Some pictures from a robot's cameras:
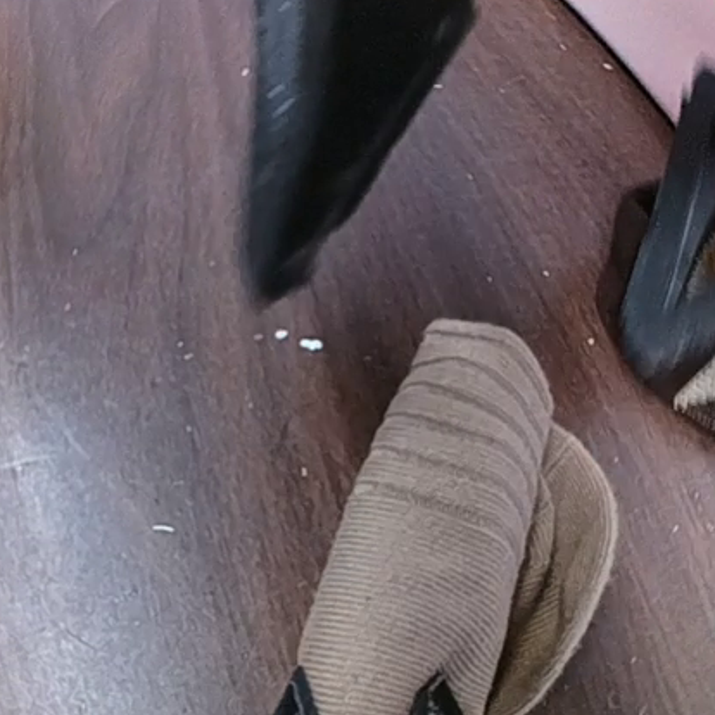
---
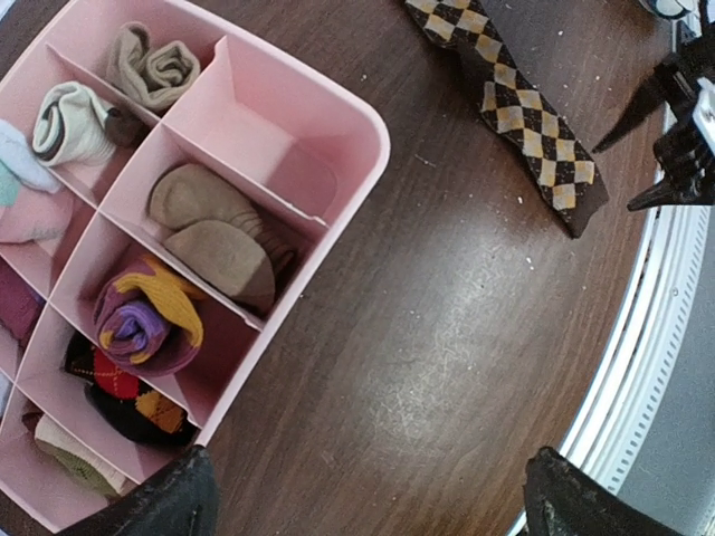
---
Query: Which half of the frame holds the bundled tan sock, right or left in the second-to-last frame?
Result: right
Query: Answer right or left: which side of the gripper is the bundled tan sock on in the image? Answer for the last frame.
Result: left
